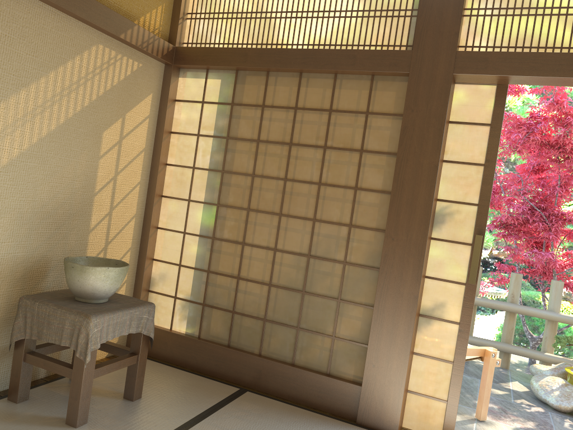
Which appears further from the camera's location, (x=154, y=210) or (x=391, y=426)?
(x=154, y=210)

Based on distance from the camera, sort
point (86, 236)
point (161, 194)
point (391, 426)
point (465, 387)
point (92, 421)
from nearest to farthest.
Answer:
point (92, 421), point (391, 426), point (86, 236), point (161, 194), point (465, 387)

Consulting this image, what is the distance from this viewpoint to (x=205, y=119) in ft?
12.3

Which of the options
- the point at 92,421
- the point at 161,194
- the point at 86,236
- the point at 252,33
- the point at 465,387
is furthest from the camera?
the point at 465,387

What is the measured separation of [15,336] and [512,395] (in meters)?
4.06

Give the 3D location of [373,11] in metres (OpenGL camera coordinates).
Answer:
(0.57, 1.34, -3.27)

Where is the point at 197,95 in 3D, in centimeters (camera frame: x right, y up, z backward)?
(-68, 91, -378)

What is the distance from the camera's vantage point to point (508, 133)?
17.9 feet

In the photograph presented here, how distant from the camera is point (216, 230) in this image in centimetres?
368

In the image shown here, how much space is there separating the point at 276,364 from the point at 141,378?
900 millimetres

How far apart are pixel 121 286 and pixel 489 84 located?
2.90 metres

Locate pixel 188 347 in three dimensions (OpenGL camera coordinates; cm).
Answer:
(-73, -99, -368)

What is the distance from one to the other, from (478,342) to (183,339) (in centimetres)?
331

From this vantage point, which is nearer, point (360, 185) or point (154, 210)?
point (360, 185)

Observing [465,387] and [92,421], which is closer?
[92,421]

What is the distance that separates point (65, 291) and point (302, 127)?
1844 millimetres

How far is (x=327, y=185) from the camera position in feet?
11.0

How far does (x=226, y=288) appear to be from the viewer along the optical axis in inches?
143

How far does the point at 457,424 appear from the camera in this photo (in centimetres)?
363

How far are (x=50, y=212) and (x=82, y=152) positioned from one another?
440mm

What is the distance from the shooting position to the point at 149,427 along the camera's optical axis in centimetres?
269

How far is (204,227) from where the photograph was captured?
3.72 meters

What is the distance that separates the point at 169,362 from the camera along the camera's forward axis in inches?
147
